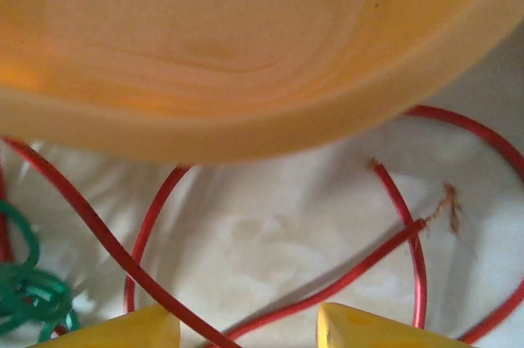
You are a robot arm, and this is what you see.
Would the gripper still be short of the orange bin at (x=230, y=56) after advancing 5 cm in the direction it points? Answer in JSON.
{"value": false}
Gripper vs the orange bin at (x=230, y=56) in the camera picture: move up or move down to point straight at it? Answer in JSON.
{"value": "up"}
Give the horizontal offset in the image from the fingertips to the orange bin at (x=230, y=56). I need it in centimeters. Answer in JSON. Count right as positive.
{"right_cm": -0.5}
